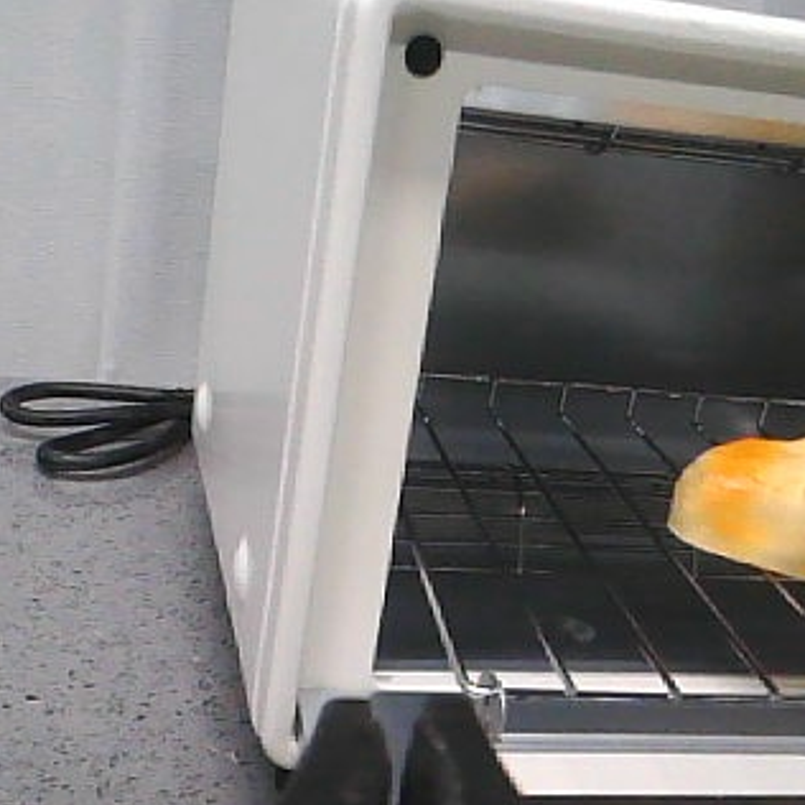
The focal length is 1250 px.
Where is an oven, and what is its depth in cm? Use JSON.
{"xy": [556, 240], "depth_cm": 51.2}
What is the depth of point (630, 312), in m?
0.531
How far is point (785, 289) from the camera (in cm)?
53.8
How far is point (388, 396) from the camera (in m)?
0.267
